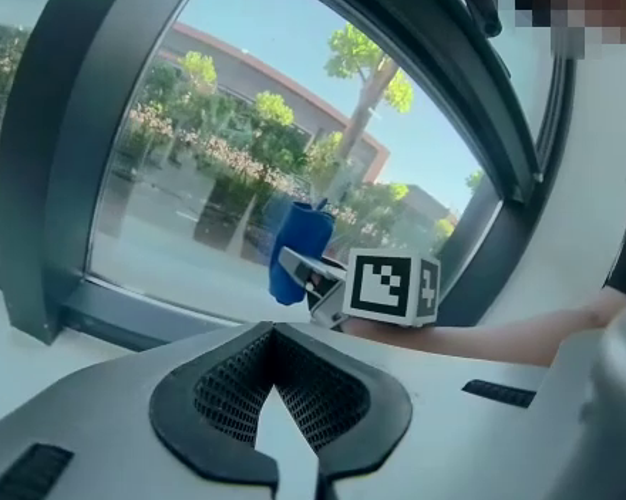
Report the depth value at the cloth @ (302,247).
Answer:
approximately 29.8 cm
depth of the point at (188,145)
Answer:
approximately 24.3 cm
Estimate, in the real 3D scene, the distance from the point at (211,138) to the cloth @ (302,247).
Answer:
approximately 20.3 cm
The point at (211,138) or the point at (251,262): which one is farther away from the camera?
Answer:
the point at (251,262)
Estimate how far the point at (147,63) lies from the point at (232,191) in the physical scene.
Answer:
approximately 21.6 cm
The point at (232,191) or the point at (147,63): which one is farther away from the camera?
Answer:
the point at (232,191)
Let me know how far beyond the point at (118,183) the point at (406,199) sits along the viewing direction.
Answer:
approximately 23.2 cm
